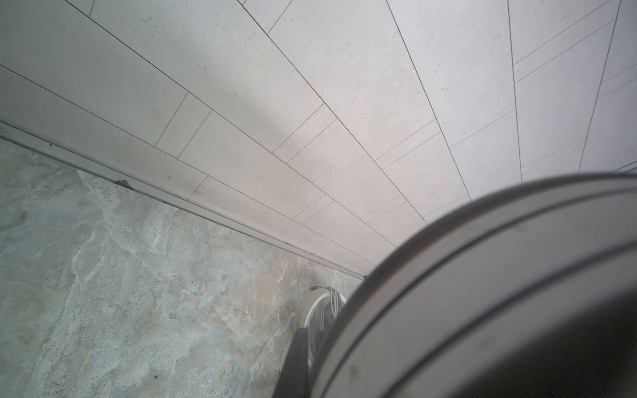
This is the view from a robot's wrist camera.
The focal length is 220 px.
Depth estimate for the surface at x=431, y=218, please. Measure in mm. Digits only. 693
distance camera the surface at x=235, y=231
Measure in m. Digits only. 0.53
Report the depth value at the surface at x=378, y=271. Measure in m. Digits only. 0.06
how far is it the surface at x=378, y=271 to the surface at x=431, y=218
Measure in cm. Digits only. 73
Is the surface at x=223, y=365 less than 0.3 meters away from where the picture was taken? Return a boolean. false
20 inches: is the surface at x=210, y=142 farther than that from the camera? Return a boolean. false
